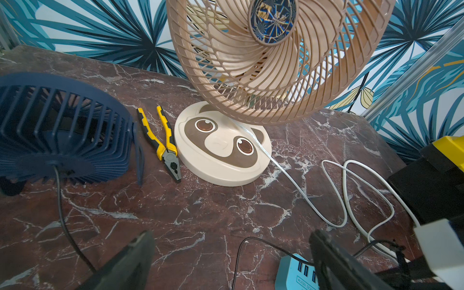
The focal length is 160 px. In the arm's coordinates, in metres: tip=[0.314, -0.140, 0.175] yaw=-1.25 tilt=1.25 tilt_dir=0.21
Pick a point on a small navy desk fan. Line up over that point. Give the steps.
Small navy desk fan: pixel (62, 125)
Where the gripper would land: (189, 276)
Offset right in the picture ~ -0.155 m
Offset up in the picture ~ 0.091 m
Picture right, in the arm's axes = (cos(yaw), sin(yaw)) = (cos(-1.25), sin(-1.25)) = (0.315, -0.949)
Picture up, in the arm's axes = (-sin(yaw), cos(yaw)) = (0.949, 0.315)
Move = offset right * picture right + offset up * picture up = -0.155 * (0.315, -0.949) + 0.091 * (0.949, 0.315) = (0.038, 0.176) m
New position = tip + move = (0.314, -0.140) + (0.038, 0.176) = (0.352, 0.036) m
Distance to move = sqrt(0.038**2 + 0.176**2) = 0.180 m
Already lined up (within 0.02 m)? 0.180 >= 0.02, so no
